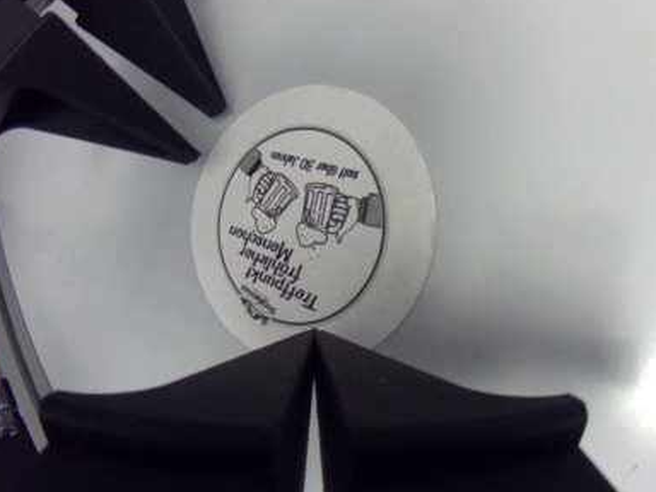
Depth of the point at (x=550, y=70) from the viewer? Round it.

Approx. 9 centimeters

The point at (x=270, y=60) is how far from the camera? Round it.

Approx. 14 centimeters

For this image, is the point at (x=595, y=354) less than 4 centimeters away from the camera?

No

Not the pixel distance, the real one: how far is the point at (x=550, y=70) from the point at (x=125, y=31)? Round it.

Approx. 15 centimeters

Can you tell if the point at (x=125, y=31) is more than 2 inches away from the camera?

Yes

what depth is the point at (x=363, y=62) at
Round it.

Approx. 13 centimeters

